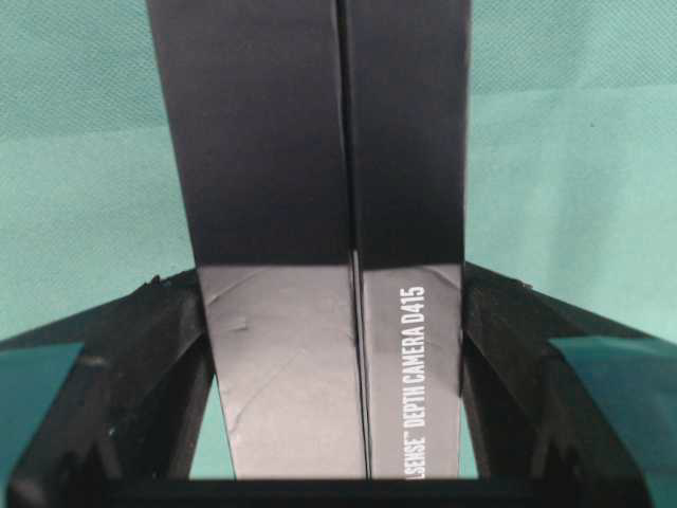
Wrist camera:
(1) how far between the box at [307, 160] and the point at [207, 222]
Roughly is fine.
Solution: 21 mm
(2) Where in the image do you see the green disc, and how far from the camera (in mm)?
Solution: I can't tell, because I don't see any green disc.
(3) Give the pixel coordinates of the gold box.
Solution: This photo doesn't show any gold box.
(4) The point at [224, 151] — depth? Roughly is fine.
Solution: 115 mm
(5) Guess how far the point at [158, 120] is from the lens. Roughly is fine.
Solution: 206 mm
